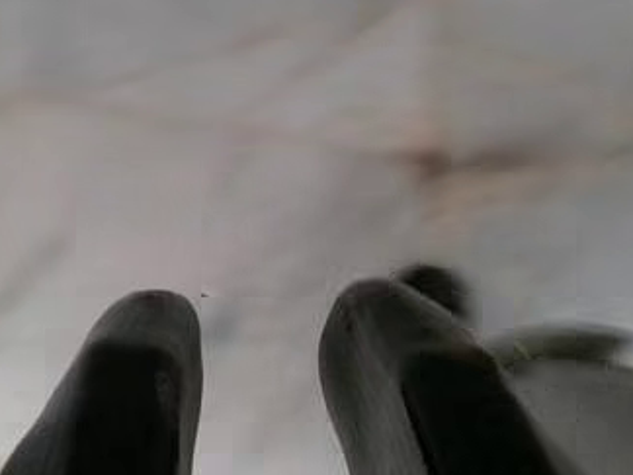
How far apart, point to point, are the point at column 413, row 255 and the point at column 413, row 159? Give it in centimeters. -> About 7.6 centimeters.
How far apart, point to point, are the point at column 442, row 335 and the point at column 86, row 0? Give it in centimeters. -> About 70.3 centimeters.
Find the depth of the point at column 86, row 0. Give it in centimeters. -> About 71.3 centimeters.
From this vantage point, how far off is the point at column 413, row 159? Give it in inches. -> About 25.6 inches.
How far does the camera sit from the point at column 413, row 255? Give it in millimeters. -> About 642 millimeters.
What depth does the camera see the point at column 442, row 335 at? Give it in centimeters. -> About 8.4 centimeters.
